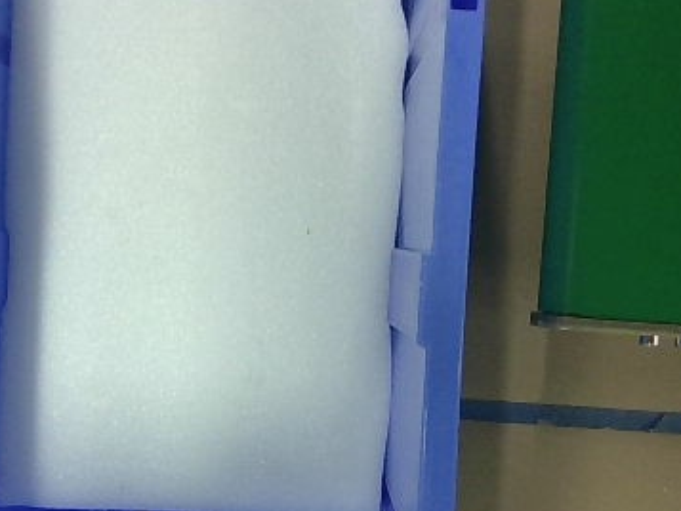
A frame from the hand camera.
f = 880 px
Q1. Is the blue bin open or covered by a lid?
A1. Open, without a lid

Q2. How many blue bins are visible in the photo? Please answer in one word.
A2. One

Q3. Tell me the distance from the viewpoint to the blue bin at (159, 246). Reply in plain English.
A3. Approximately 37.1 cm.

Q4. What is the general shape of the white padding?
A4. The white padding is roughly rectangular.

